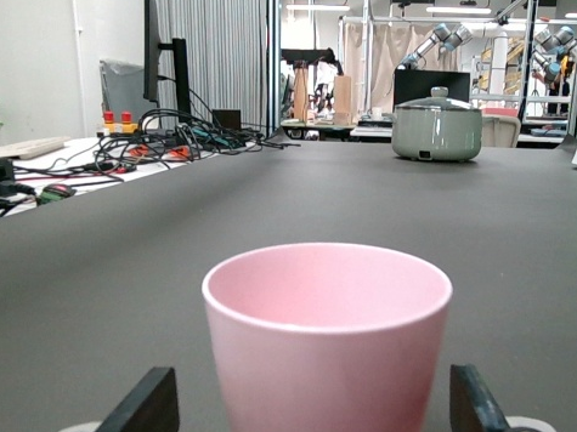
Operator: TCP to the pink cup, side/vertical/depth components?
Robot: 0.6 cm right, 3.7 cm up, 4.9 cm back
